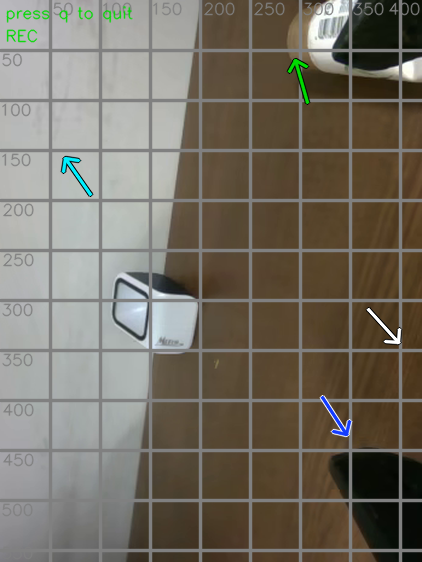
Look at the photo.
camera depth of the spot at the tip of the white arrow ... 282 mm
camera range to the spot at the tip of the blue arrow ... 326 mm
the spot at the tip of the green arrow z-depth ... 311 mm
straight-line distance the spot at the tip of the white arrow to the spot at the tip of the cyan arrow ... 472 mm
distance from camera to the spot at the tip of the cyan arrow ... 534 mm
